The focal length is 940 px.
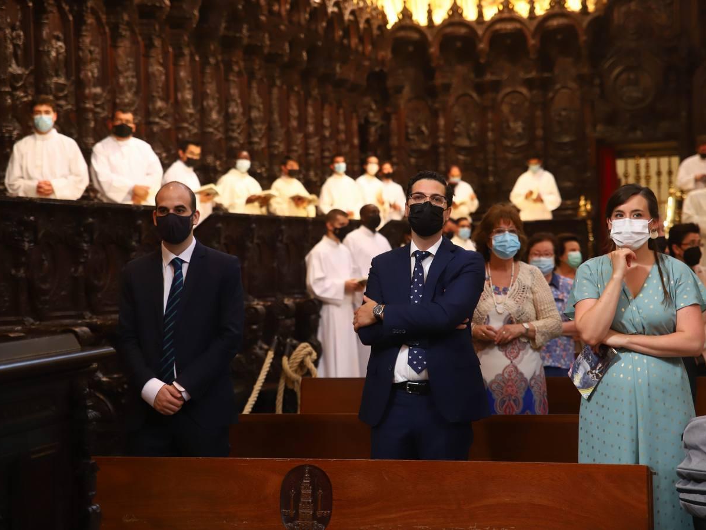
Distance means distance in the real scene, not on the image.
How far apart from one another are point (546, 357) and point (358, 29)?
11.6m

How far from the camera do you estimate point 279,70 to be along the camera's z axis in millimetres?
14609

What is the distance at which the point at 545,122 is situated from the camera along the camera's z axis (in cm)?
1792

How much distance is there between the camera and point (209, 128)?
12.8 meters

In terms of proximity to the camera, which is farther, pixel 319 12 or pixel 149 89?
pixel 319 12

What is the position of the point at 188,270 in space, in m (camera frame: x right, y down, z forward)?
(-0.70, 0.02, 3.98)

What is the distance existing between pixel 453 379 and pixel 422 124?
1520cm

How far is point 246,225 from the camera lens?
31.7ft

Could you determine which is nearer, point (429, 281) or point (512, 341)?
point (429, 281)

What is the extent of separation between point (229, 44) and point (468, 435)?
34.9 ft

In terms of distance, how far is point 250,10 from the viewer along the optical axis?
1331 centimetres

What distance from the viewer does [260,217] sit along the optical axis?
32.4 ft

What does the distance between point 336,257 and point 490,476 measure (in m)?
6.41

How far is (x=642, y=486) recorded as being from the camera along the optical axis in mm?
3086

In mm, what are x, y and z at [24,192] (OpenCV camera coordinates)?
(-3064, -678, 8719)

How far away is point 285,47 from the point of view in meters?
14.2

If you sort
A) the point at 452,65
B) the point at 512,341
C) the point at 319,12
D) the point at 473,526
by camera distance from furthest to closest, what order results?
the point at 452,65
the point at 319,12
the point at 512,341
the point at 473,526

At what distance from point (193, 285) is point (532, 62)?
15114 mm

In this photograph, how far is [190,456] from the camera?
388 cm

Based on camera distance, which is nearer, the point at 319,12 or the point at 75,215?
the point at 75,215

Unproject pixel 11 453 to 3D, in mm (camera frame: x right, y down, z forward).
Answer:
(-743, 409, 2033)

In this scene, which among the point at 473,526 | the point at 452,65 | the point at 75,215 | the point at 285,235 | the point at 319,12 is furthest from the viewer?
the point at 452,65

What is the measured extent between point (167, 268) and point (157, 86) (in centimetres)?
820
